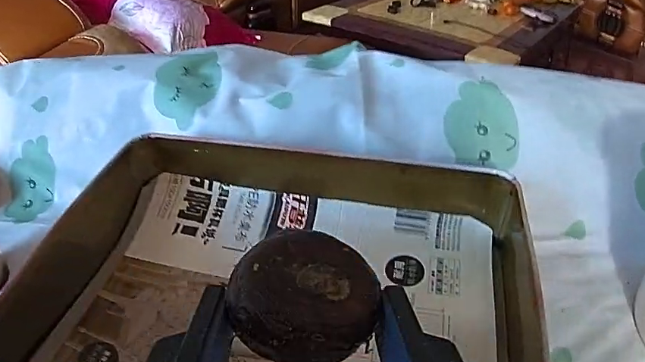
Operator: If this photo were cut into a left photo and a right photo, which one, right or left, would the open pink tin seen at (x=521, y=263) mostly be missing from?
Robot: left
Operator: Mirror this picture across its horizontal midline: is the white cloth seen at (x=220, y=97) now left or right of centre?
Robot: left
Operator: If the open pink tin seen at (x=521, y=263) were pushed a little toward the left edge of the frame, would it get farther from the centre?
Robot: no
